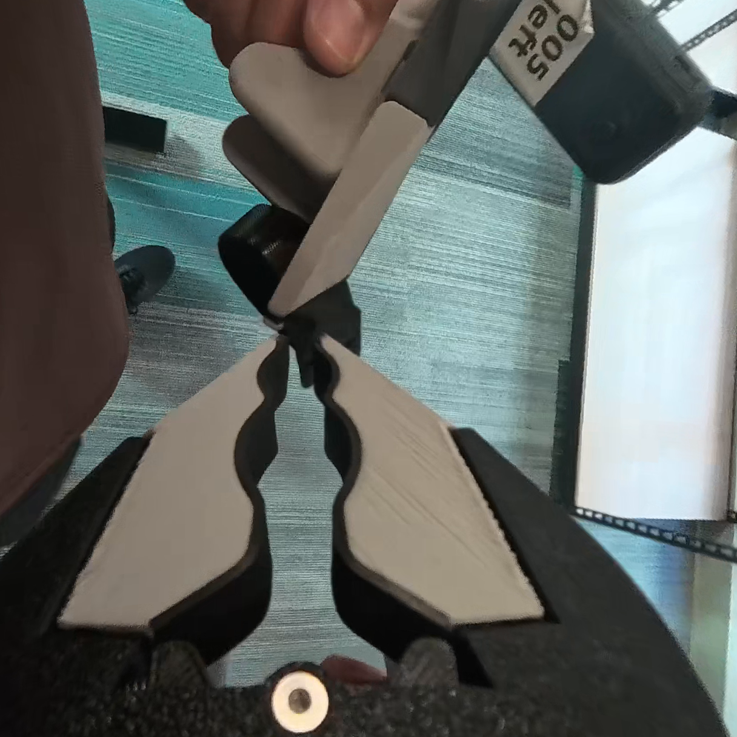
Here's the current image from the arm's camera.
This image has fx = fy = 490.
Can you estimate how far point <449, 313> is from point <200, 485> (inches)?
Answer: Looks like 53.2in.
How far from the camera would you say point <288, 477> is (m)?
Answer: 1.188m or so.
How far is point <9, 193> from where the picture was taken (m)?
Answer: It's about 0.150m away.
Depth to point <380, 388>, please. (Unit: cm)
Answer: Approximately 11.2cm.
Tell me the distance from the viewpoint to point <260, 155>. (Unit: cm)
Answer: About 16.1cm.
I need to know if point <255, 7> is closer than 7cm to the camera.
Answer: No.
